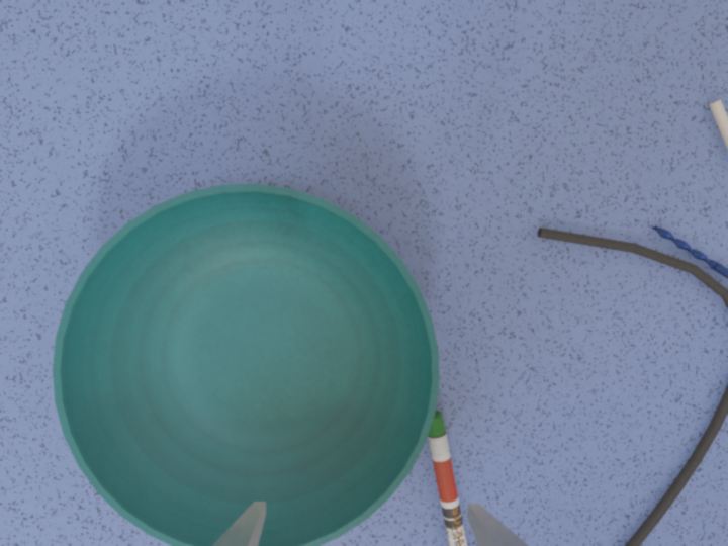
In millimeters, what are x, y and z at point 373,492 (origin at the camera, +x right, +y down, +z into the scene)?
(4, 94, 200)

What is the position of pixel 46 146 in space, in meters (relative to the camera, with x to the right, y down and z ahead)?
(-0.147, -0.059, 0.217)

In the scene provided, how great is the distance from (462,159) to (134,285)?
161mm

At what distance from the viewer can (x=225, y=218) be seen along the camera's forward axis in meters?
0.202

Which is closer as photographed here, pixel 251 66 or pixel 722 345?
pixel 251 66

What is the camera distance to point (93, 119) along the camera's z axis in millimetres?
218

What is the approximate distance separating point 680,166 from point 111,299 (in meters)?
0.275

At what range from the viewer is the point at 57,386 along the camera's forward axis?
0.186 meters

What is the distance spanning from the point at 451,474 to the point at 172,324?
5.99 inches

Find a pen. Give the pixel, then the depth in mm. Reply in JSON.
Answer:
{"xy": [446, 481], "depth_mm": 228}

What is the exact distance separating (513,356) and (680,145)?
5.28 inches

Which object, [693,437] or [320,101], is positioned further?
[693,437]

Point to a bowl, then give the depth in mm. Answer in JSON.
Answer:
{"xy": [246, 367], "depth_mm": 225}

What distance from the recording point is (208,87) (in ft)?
0.721

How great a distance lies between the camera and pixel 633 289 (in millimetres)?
237

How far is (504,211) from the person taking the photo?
0.757 feet

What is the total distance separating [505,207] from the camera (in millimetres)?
231

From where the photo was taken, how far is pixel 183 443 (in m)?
0.218
